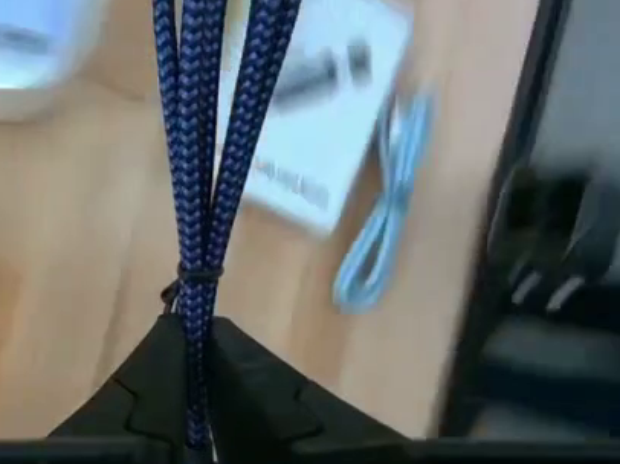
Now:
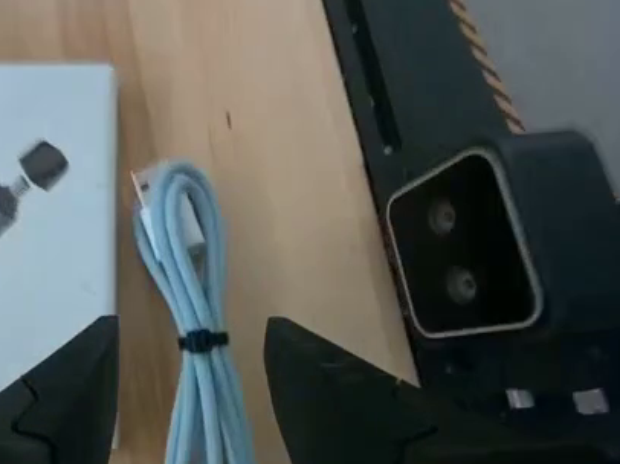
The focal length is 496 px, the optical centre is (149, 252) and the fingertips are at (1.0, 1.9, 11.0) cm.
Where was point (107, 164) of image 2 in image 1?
[391, 73]
